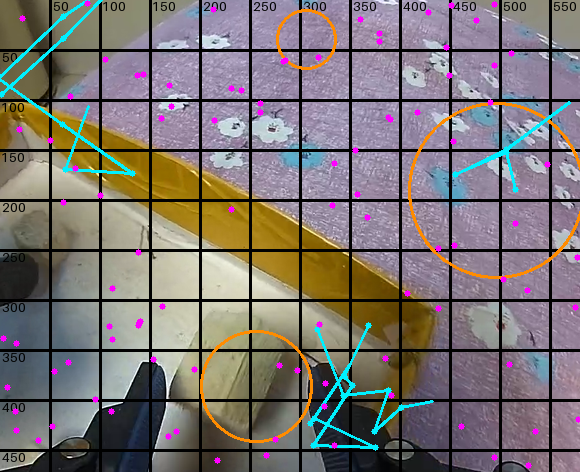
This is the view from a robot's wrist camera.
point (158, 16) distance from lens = 1267 millimetres
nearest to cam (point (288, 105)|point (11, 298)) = Point (11, 298)
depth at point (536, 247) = 188 millimetres
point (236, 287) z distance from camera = 161 millimetres
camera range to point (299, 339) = 151 millimetres
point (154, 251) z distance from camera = 167 millimetres
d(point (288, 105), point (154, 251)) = 130 millimetres
